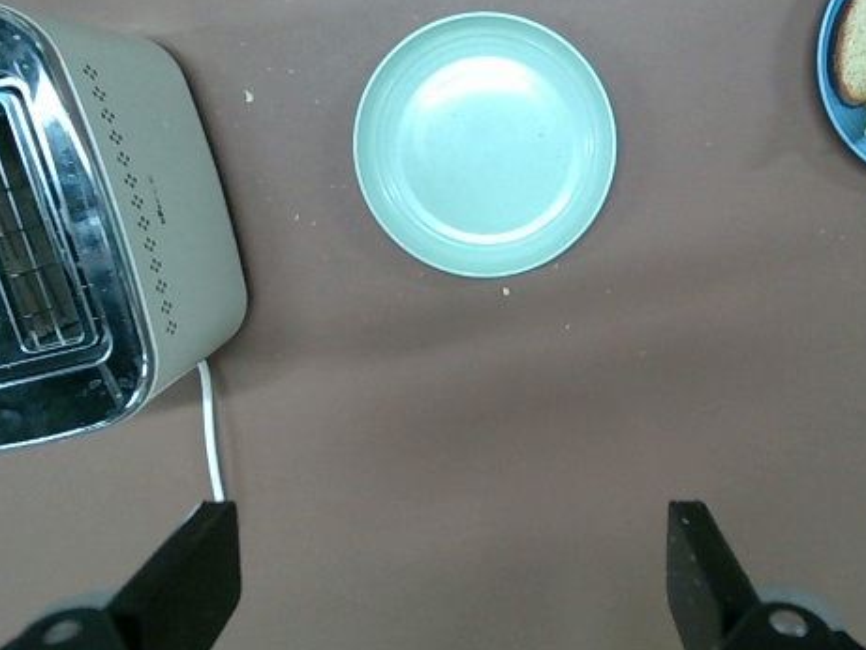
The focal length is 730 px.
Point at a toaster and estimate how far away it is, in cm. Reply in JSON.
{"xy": [59, 134], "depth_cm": 39.2}
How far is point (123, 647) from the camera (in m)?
0.102
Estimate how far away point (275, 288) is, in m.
0.592
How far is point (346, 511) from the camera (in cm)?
62.4
